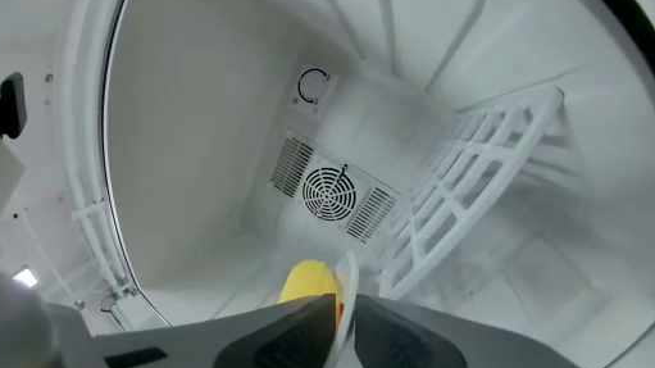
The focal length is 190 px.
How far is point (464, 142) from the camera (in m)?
0.13
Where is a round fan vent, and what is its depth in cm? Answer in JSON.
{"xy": [330, 196], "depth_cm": 27.9}
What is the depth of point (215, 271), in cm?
26.5
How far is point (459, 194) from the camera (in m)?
0.10
